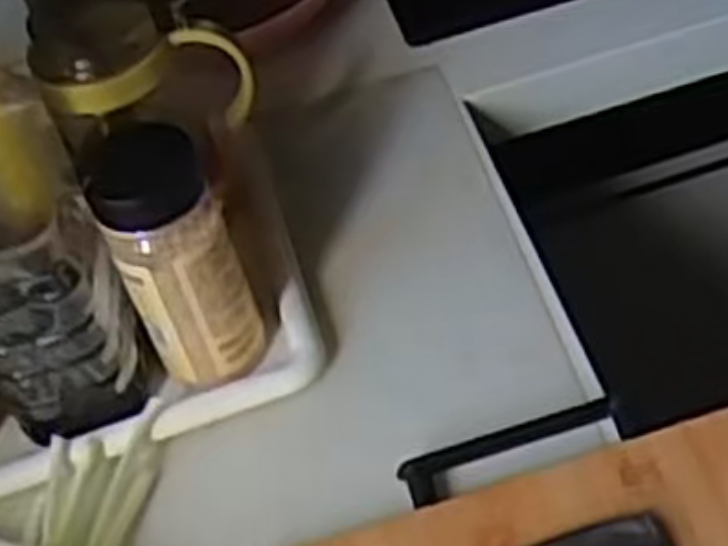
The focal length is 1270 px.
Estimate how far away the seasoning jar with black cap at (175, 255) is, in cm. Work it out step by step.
Opposite edges: (121, 124), (234, 379)
Actual size ≈ 14.6 cm
Size in pixels = √((234 − 121)² + (379 − 124)²) = 279 px
Depth = focal length × actual size / size in pixels = 1270 × 14.6 / 279 = 66.5 cm
